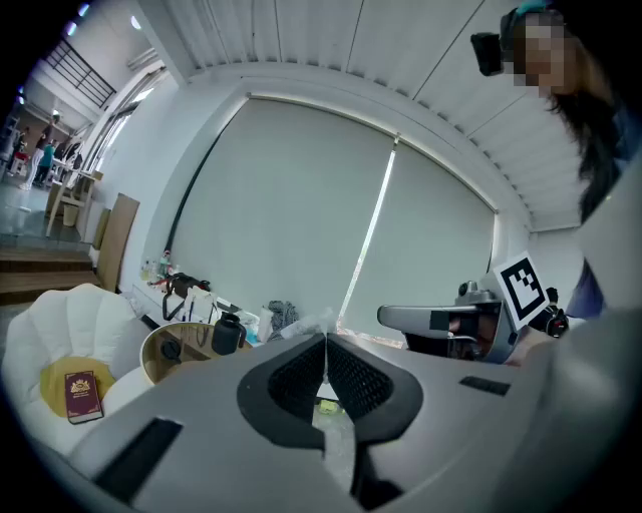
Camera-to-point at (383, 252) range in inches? 47.9
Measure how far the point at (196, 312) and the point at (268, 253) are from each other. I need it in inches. 28.2
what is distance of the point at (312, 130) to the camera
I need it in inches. 47.4
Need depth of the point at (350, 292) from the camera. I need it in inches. 46.4
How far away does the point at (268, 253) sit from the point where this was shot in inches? 45.3
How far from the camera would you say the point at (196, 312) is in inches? 35.2
